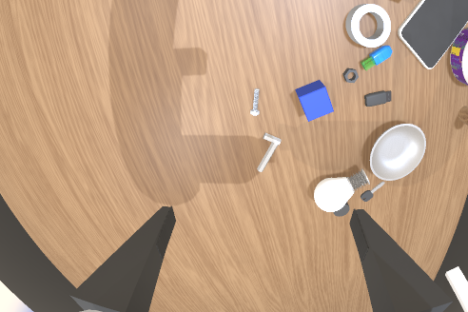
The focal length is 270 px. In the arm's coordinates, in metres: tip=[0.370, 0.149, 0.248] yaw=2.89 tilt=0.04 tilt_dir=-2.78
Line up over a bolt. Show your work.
Bolt: pixel (255, 103)
Spot straight below the gripper: (258, 102)
Gap right in the image ≈ -0.005 m
Gap up in the image ≈ 0.002 m
Image right, in the arm's axes = (cos(yaw), sin(yaw)) = (cos(2.89), sin(2.89)) = (-0.969, 0.249)
Image up, in the arm's axes = (-sin(yaw), cos(yaw)) = (-0.249, -0.969)
Move = gap right × image right + gap up × image up = -0.005 × (-0.969, 0.249) + 0.002 × (-0.249, -0.969) = (0.004, -0.003) m
New position = tip + move = (0.370, 0.149) + (0.004, -0.003) = (0.374, 0.146) m
Distance to move = √(0.004² + (-0.003)²) = 0.005 m
Lined up before the move (within 0.02 m)? 0.005 < 0.02, so yes
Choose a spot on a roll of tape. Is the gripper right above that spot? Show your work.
Roll of tape: pixel (380, 25)
Spot straight below the gripper: (258, 102)
Gap right in the image ≈ 0.142 m
Gap up in the image ≈ 0.104 m
Image right, in the arm's axes = (cos(yaw), sin(yaw)) = (cos(2.89), sin(2.89)) = (-0.969, 0.249)
Image up, in the arm's axes = (-sin(yaw), cos(yaw)) = (-0.249, -0.969)
Move = gap right × image right + gap up × image up = 0.142 × (-0.969, 0.249) + 0.104 × (-0.249, -0.969) = (-0.163, -0.065) m
New position = tip + move = (0.370, 0.149) + (-0.163, -0.065) = (0.207, 0.084) m
Distance to move = √((-0.163)² + (-0.065)²) = 0.175 m
Lined up (within 0.02 m)? 0.175 ≥ 0.02, so no
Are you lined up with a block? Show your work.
Block: pixel (314, 100)
Spot straight below the gripper: (258, 102)
Gap right in the image ≈ 0.061 m
Gap up in the image ≈ 0.015 m
Image right, in the arm's axes = (cos(yaw), sin(yaw)) = (cos(2.89), sin(2.89)) = (-0.969, 0.249)
Image up, in the arm's axes = (-sin(yaw), cos(yaw)) = (-0.249, -0.969)
Move = gap right × image right + gap up × image up = 0.061 × (-0.969, 0.249) + 0.015 × (-0.249, -0.969) = (-0.063, 0.001) m
New position = tip + move = (0.370, 0.149) + (-0.063, 0.001) = (0.307, 0.150) m
Distance to move = √((-0.063)² + 0.001²) = 0.063 m
Lined up (within 0.02 m)? 0.063 ≥ 0.02, so no
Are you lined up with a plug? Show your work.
Plug: pixel (378, 98)
Spot straight below the gripper: (258, 102)
Gap right in the image ≈ 0.151 m
Gap up in the image ≈ 0.011 m
Image right, in the arm's axes = (cos(yaw), sin(yaw)) = (cos(2.89), sin(2.89)) = (-0.969, 0.249)
Image up, in the arm's axes = (-sin(yaw), cos(yaw)) = (-0.249, -0.969)
Move = gap right × image right + gap up × image up = 0.151 × (-0.969, 0.249) + 0.011 × (-0.249, -0.969) = (-0.149, 0.027) m
New position = tip + move = (0.370, 0.149) + (-0.149, 0.027) = (0.221, 0.176) m
Distance to move = √((-0.149)² + 0.027²) = 0.151 m
Lined up (within 0.02 m)? 0.151 ≥ 0.02, so no
